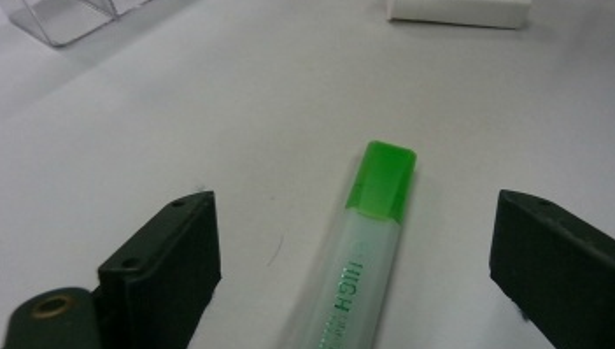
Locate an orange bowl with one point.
I can't answer that: there isn't an orange bowl in the photo.
Point to the highlighter.
(358, 274)
